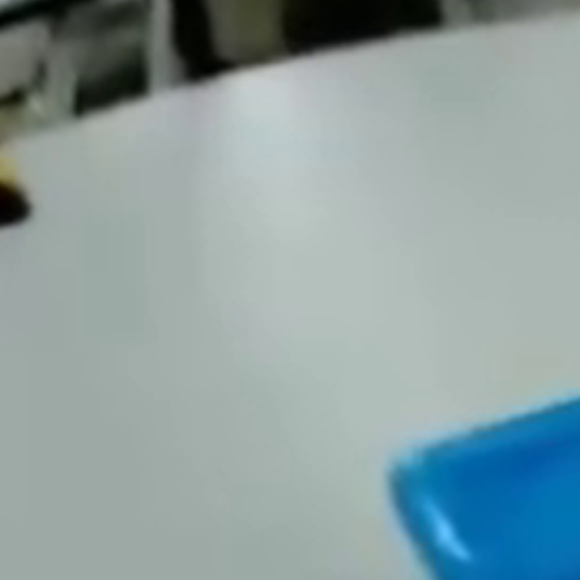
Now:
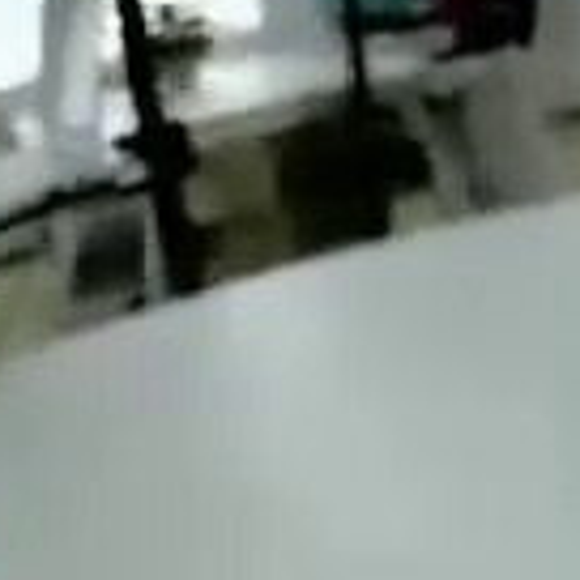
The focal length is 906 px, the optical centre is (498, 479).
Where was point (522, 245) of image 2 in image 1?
[555, 47]
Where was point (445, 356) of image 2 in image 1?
[478, 127]
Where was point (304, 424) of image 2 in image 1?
[335, 178]
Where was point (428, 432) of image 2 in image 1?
[465, 185]
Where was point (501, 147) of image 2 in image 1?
out of view
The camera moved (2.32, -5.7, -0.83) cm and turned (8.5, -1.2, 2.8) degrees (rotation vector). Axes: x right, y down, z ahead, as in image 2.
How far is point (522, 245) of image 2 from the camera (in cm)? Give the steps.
In image 1: (555, 47)
Lens distortion: too large to triangulate
Depth: about 72.4 cm
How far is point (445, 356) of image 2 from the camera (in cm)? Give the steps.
In image 1: (478, 127)
Lens distortion: too large to triangulate
Depth: about 54.9 cm
